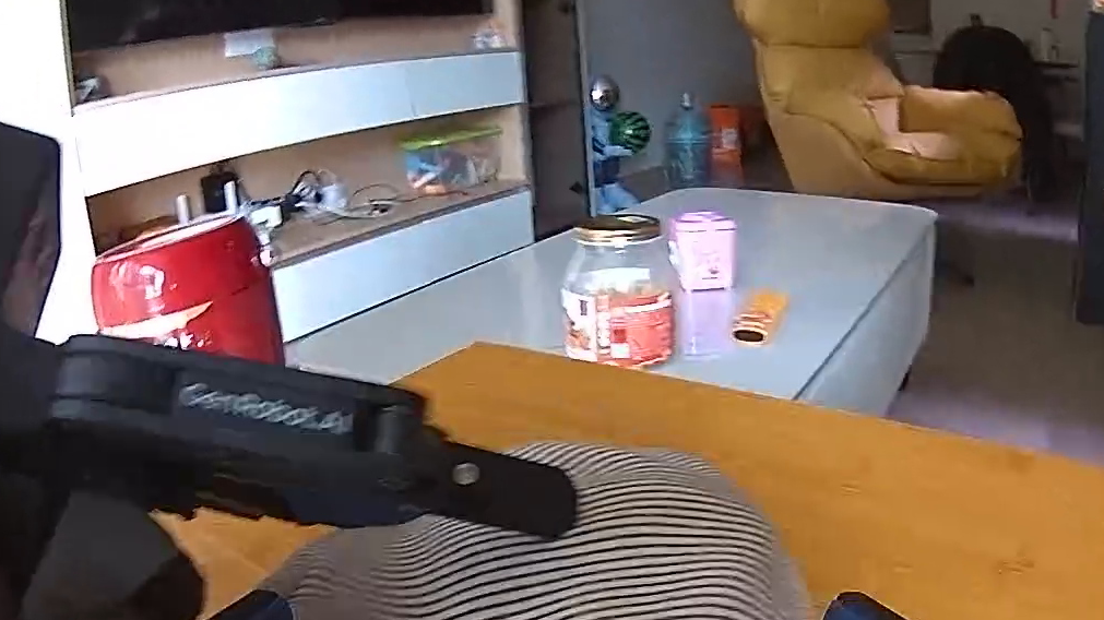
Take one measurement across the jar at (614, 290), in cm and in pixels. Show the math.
Physical size ≈ 11.8 cm
Edges: (560, 290), (678, 290)
Size in pixels = 678 - 560 = 118 px
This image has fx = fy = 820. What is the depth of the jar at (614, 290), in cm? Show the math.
Depth = focal length × physical size / size in pixels = 820 × 11.8 / 118 = 82.0 cm
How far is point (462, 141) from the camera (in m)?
2.896
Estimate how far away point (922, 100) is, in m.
2.094
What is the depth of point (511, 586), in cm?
14.5
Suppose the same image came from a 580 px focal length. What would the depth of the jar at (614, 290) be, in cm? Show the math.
Depth = focal length × physical size / size in pixels = 580 × 11.8 / 118 = 58.0 cm
